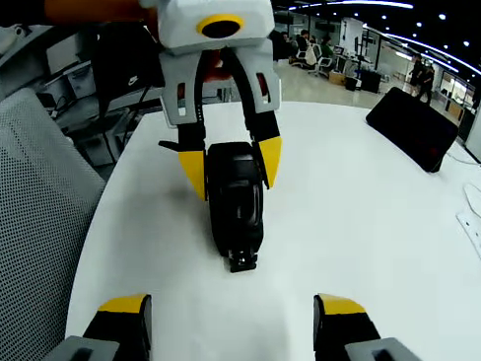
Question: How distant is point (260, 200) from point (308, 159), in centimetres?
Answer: Straight line: 18.1 centimetres.

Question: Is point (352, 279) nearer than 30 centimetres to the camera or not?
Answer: Yes

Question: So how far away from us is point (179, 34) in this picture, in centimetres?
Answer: Estimated at 10.2 centimetres.

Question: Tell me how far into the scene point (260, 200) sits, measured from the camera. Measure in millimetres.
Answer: Looks like 160 millimetres.

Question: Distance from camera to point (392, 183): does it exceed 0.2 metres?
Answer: Yes

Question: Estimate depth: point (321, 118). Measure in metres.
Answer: Estimated at 0.441 metres.

